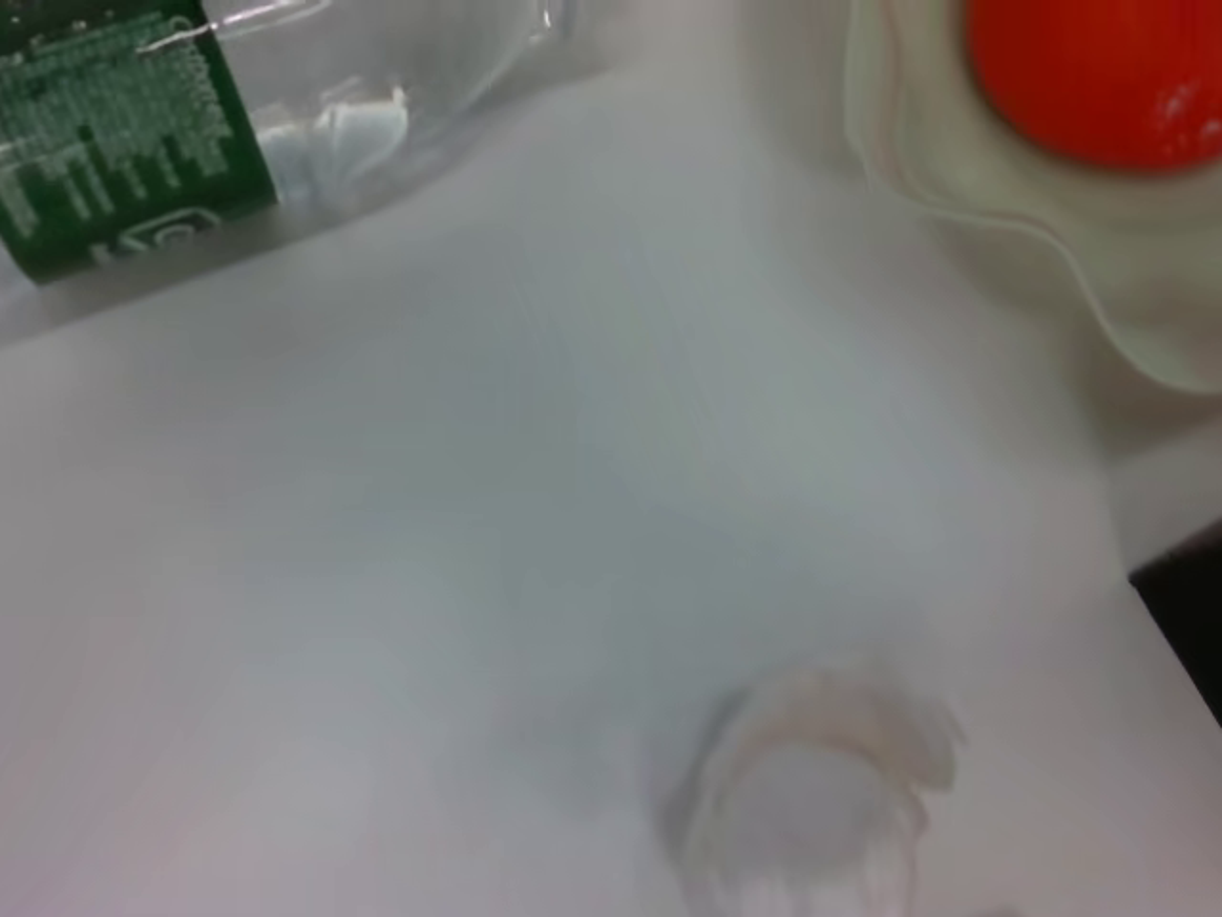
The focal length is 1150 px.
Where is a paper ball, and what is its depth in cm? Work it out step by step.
Position in the image: (814, 803)
Opposite edges: (674, 789), (949, 789)
Size in pixels = 949 − 674 = 275 px
Actual size ≈ 6.2 cm
Distance from the camera = focal length × actual size ÷ size in pixels = 1150 × 6.2 ÷ 275 = 25.9 cm
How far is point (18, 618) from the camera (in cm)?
25.0
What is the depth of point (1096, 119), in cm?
28.5
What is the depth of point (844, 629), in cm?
26.8
